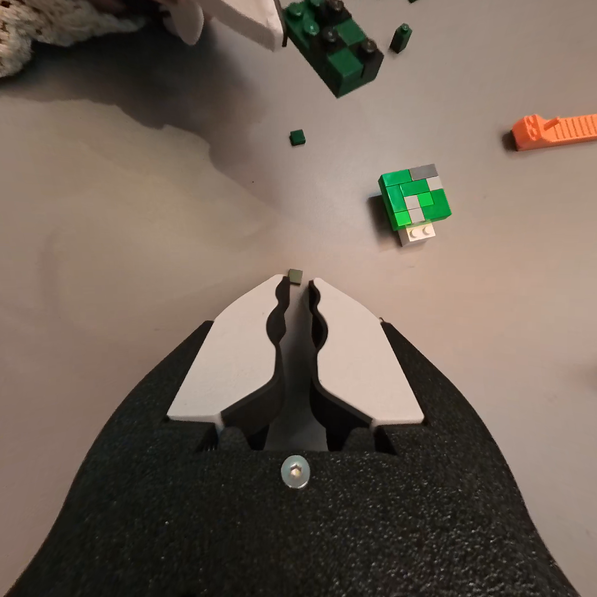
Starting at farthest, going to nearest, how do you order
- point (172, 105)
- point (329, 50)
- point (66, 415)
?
1. point (172, 105)
2. point (66, 415)
3. point (329, 50)

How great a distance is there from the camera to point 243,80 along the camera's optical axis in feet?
0.53

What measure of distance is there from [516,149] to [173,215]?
224 millimetres

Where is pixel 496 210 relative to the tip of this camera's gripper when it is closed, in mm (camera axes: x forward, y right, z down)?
(16, 126, -47)

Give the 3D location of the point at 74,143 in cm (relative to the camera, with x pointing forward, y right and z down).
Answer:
(15.3, -13.7, -9.5)

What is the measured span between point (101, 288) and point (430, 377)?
0.557 feet

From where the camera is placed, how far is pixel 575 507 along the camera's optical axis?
5.52 inches

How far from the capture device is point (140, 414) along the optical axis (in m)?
0.06

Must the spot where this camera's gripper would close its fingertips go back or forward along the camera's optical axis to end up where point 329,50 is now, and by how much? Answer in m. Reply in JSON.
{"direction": "back", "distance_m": 0.071}

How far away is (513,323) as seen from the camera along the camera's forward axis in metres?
0.15

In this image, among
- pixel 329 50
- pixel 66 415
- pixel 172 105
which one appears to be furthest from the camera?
pixel 172 105

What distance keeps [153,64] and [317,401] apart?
22.4 centimetres

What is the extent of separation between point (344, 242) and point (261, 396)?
0.366 feet

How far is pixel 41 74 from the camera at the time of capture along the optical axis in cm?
15.7

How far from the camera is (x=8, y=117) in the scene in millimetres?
153

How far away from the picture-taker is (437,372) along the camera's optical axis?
0.07 m

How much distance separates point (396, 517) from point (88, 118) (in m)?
0.24

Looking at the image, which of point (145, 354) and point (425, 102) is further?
point (425, 102)

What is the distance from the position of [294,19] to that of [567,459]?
245 millimetres

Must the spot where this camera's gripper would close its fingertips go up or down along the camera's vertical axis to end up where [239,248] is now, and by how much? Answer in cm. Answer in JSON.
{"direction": "up", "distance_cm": 2.0}

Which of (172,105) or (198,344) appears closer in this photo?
(198,344)

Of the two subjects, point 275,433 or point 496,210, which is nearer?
point 275,433

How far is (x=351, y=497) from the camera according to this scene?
0.150 ft

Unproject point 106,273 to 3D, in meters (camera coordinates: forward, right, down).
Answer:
(0.145, -0.111, -0.015)

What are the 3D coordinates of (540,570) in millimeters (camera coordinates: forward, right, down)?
(41, 40, 45)

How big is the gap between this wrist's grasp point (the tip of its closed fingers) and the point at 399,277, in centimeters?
6.2

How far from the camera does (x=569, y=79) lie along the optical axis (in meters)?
0.17
